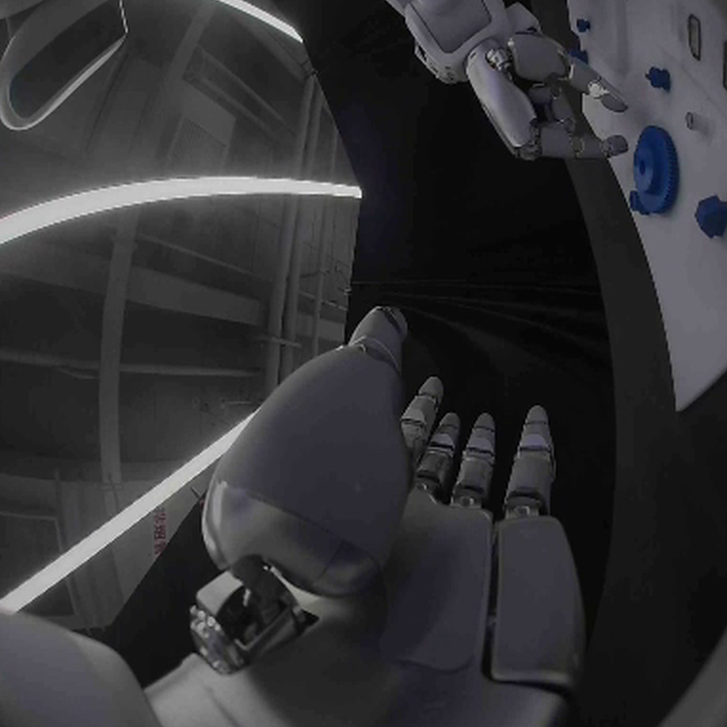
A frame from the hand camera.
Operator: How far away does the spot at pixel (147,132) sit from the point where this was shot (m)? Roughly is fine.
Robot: Looks like 1.31 m.
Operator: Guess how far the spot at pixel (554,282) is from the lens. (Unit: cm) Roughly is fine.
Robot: 85 cm or so.
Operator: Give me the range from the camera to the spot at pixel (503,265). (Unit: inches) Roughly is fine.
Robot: The camera is 39 in from the spot at pixel (503,265).
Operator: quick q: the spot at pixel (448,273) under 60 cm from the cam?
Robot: No.
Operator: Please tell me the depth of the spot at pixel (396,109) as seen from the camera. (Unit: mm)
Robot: 1192 mm, roughly.
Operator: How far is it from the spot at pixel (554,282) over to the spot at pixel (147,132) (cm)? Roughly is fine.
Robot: It's about 288 cm.
